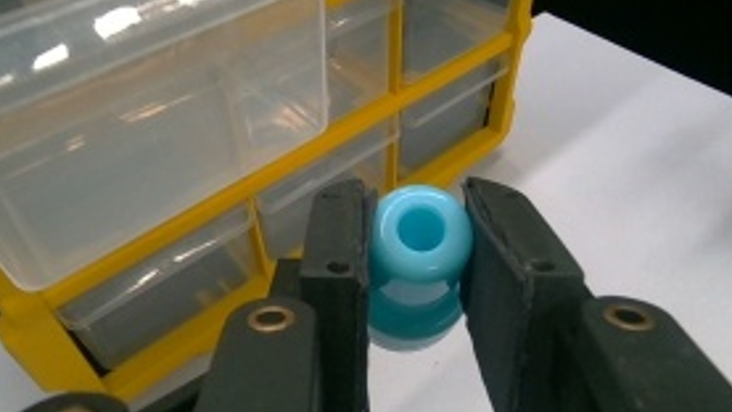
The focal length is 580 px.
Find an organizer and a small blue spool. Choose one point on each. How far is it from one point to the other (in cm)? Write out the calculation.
Organizer: pixel (104, 67), depth ≈ 12.8 cm
Small blue spool: pixel (421, 239), depth ≈ 10.2 cm
Gap in the image plane ≈ 7.7 cm
Depth gap = 12.8 - 10.2 = 2.6 cm
Distance = √(gap in the image plane² + depth gap²) = √(7.7² + 2.6²) = 8.1 cm
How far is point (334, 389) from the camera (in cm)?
7.9
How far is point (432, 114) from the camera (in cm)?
41.0
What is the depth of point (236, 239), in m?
0.36
